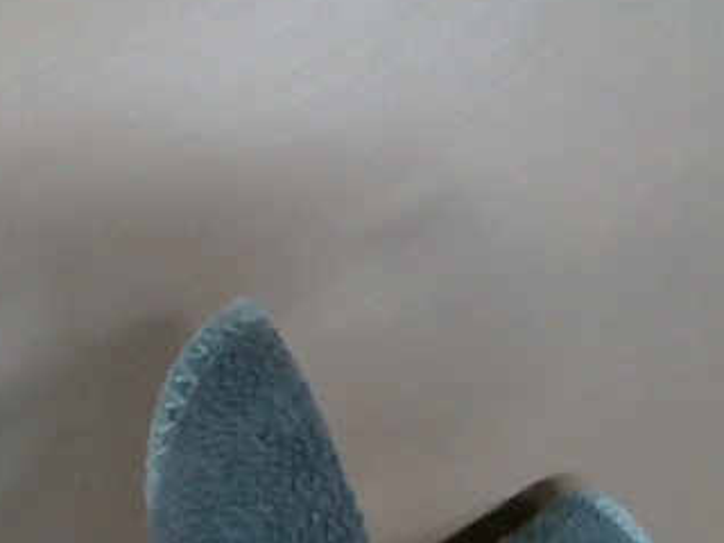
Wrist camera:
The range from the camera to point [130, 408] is 190 mm.
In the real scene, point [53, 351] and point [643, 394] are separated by 136 mm, point to point.
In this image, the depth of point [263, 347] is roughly 146 mm.
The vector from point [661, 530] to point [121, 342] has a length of 137 mm.
